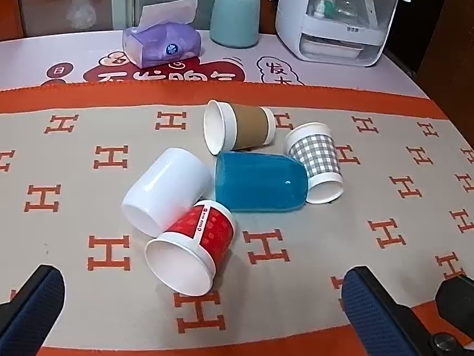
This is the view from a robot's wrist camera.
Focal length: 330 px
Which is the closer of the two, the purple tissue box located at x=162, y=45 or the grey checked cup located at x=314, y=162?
Measured from the camera, the closer of the purple tissue box located at x=162, y=45 and the grey checked cup located at x=314, y=162 is the grey checked cup.

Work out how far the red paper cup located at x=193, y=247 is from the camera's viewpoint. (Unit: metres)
The estimated depth of the red paper cup located at x=193, y=247 from the camera is 0.280 metres.

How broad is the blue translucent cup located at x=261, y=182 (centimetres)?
The breadth of the blue translucent cup located at x=261, y=182 is about 6.8 centimetres.

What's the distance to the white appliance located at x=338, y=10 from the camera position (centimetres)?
Along the camera's viewing axis, the white appliance located at x=338, y=10 is 61.3 centimetres out.

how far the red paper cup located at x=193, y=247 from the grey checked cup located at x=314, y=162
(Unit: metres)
A straight line from the red paper cup located at x=193, y=247 to the grey checked cup located at x=314, y=162 would be 0.195 metres long.

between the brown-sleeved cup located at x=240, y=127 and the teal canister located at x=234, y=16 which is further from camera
Of the two, the brown-sleeved cup located at x=240, y=127 and the teal canister located at x=234, y=16, the farther is the teal canister.

